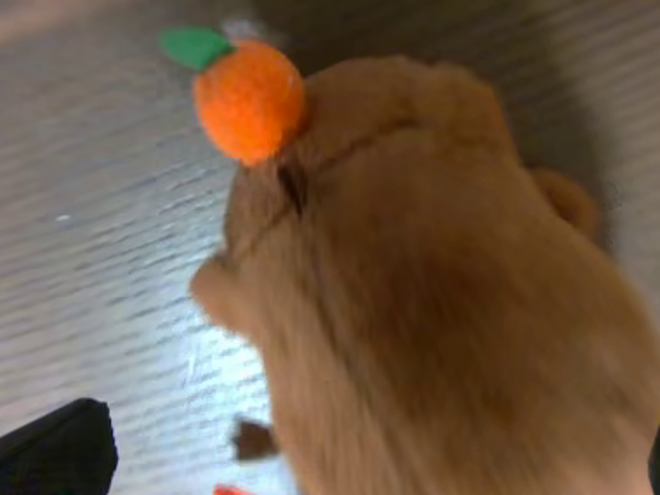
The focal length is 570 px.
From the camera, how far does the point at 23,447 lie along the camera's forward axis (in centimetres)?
7.7

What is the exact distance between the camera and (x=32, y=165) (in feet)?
0.509

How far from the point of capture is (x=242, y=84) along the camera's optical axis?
0.099 meters

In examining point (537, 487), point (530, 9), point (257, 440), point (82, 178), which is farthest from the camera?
point (257, 440)

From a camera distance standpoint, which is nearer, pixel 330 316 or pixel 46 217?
pixel 330 316

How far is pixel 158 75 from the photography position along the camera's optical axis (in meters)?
0.144

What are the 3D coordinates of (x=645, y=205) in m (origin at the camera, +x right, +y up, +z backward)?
(0.088, 0.012, -0.149)

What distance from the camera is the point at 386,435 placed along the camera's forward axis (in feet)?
0.305

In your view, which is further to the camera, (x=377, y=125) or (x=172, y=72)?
(x=172, y=72)

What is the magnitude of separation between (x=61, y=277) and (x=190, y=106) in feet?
0.209

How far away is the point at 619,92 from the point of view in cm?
13.9

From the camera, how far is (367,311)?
9.4cm

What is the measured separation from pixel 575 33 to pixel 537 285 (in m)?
0.076

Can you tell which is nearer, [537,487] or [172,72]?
[537,487]

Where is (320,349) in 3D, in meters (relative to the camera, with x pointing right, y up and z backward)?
(-0.001, -0.018, -0.098)

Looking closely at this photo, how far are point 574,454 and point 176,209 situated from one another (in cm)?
11.5

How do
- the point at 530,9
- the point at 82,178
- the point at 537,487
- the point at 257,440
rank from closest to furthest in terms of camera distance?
1. the point at 537,487
2. the point at 530,9
3. the point at 82,178
4. the point at 257,440

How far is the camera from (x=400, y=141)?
0.101 m

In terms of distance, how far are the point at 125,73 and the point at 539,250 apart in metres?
0.109

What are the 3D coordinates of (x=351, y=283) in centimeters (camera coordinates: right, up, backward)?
(0.4, -0.6, -9.6)

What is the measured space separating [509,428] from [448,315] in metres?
0.021

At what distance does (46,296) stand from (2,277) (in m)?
0.013

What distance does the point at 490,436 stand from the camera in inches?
3.56
